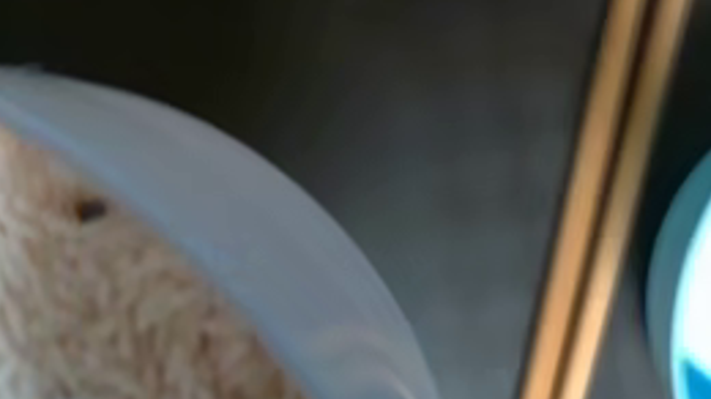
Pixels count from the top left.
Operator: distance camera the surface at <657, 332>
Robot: 0.199 m
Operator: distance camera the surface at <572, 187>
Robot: 0.213 m
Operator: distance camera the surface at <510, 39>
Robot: 0.209 m
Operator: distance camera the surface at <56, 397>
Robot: 0.117 m
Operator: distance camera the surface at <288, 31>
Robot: 0.207 m
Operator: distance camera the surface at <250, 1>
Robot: 0.206 m
